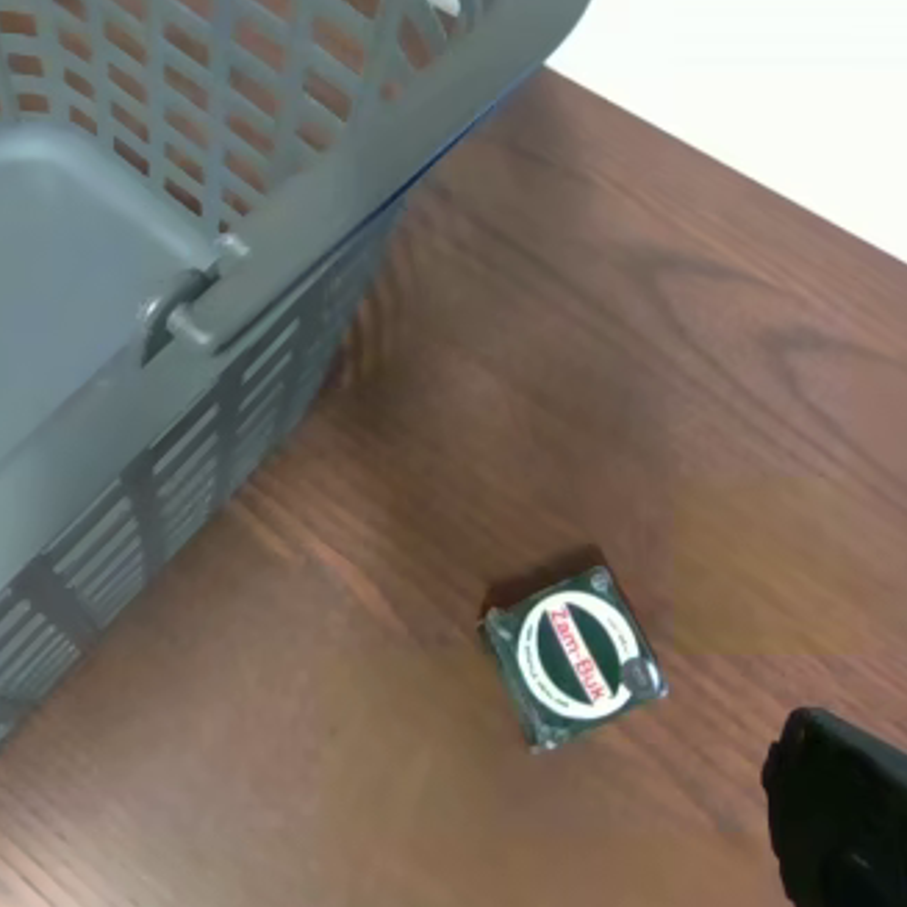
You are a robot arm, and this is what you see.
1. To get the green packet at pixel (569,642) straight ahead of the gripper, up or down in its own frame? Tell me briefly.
The gripper should go down.
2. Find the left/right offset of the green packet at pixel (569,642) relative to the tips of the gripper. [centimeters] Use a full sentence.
The left/right displacement of the green packet at pixel (569,642) relative to the tool tip is 10.8 centimeters to the right.
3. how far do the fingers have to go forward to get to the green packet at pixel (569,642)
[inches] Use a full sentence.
For the fingertips to be even with the green packet at pixel (569,642), the arm must advance 9.9 inches.
